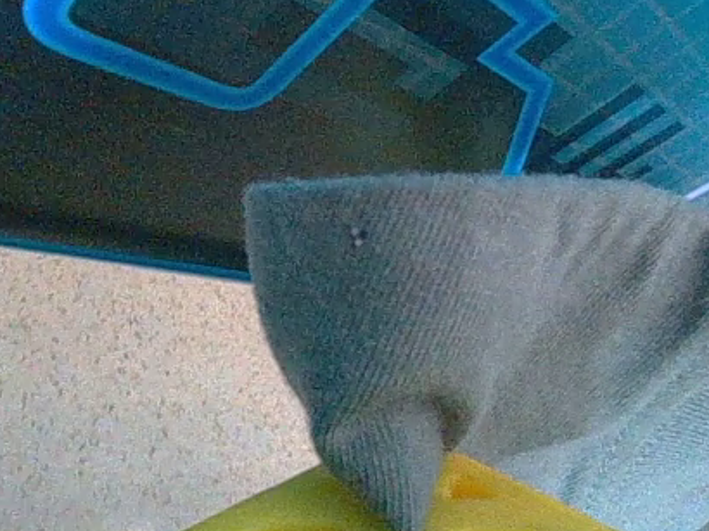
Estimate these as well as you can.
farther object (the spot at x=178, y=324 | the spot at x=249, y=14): spot at x=178, y=324
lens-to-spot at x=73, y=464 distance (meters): 0.37
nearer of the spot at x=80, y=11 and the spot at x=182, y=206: spot at x=80, y=11
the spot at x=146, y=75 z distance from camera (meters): 0.33
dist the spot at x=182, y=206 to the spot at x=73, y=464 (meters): 0.17
